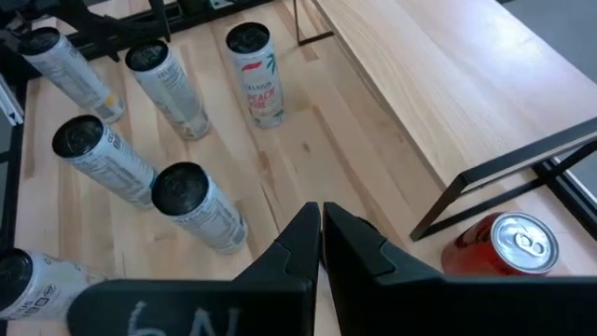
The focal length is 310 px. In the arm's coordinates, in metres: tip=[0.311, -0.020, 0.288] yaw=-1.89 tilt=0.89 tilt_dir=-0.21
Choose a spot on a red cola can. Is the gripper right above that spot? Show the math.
Red cola can: pixel (504, 244)
Spot straight below the gripper: (338, 304)
Gap right in the picture ≈ 0.152 m
Gap up in the picture ≈ 0.037 m
Picture right, in the arm's axes = (cos(yaw), sin(yaw)) = (cos(-1.89), sin(-1.89)) = (-0.314, -0.949)
Picture up, in the arm's axes = (-sin(yaw), cos(yaw)) = (0.949, -0.314)
Move = gap right × picture right + gap up × picture up = 0.152 × (-0.314, -0.949) + 0.037 × (0.949, -0.314) = (-0.013, -0.156) m
Goal = tip + move = (0.311, -0.020) + (-0.013, -0.156) = (0.298, -0.176) m
Distance to move = √((-0.013)² + (-0.156)²) = 0.157 m
Lined up (within 0.02 m)? 0.157 ≥ 0.02, so no
